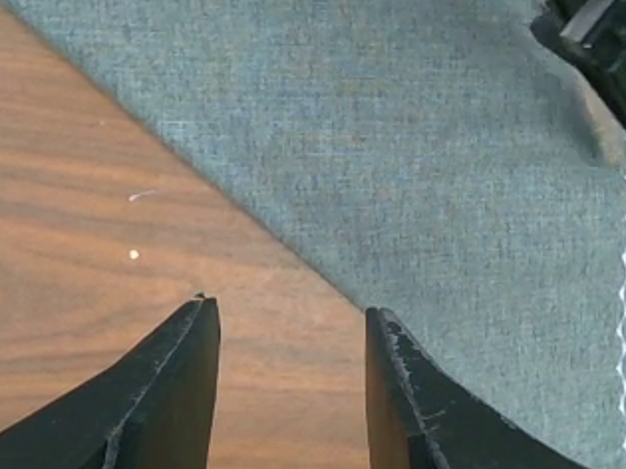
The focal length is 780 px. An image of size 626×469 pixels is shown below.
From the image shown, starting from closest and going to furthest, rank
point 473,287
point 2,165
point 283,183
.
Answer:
1. point 2,165
2. point 283,183
3. point 473,287

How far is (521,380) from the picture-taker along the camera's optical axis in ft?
1.372

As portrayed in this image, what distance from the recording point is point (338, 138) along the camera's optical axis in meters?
0.365

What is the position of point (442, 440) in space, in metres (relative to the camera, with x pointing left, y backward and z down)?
(-0.014, -0.084, 0.022)

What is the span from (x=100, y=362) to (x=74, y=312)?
0.026m

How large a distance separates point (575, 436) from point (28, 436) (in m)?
0.402

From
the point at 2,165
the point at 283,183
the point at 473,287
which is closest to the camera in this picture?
the point at 2,165

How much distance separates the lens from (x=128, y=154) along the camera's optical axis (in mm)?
345

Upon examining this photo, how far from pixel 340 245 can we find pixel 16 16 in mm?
176

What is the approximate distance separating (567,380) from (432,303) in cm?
9.7

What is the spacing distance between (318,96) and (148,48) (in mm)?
80

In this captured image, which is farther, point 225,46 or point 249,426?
point 249,426

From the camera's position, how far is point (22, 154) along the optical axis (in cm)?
33.4

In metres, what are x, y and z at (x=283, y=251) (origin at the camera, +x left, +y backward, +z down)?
(0.014, -0.372, 0.008)

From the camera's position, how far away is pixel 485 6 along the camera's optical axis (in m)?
0.372

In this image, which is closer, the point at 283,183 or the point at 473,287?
the point at 283,183

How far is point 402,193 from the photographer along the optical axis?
1.244ft

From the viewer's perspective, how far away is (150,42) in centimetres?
33.4

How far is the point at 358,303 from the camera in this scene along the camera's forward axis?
383 mm

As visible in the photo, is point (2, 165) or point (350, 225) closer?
point (2, 165)

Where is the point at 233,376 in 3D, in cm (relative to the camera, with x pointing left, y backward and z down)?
(3.8, -37.9, 6.8)

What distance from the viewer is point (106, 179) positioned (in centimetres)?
34.5

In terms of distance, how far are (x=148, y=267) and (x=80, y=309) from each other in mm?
35
